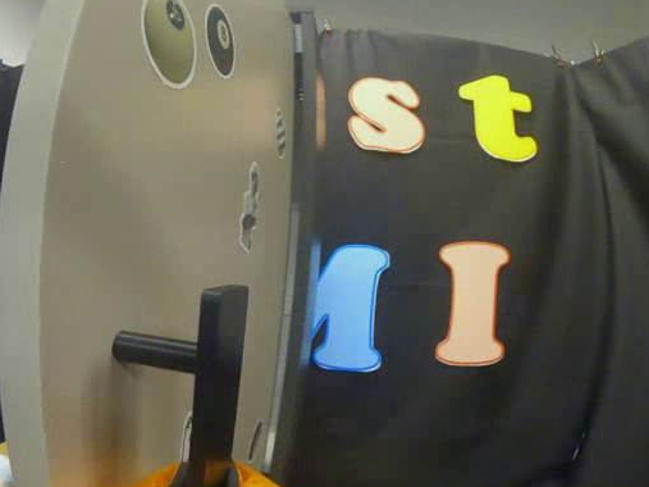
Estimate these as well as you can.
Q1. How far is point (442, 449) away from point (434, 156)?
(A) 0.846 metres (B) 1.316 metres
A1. A

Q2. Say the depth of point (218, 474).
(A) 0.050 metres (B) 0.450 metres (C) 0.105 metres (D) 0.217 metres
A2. C

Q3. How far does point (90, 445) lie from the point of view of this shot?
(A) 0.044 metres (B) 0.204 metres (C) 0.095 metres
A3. C

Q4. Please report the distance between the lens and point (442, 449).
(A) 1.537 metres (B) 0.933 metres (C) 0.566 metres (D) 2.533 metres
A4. B

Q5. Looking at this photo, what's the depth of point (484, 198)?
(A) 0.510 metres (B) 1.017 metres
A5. B

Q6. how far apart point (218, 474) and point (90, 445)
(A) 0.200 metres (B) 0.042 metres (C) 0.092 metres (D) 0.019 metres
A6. B

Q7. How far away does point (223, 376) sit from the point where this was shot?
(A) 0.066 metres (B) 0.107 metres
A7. B

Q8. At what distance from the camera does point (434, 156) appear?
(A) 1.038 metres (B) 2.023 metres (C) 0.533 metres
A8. A

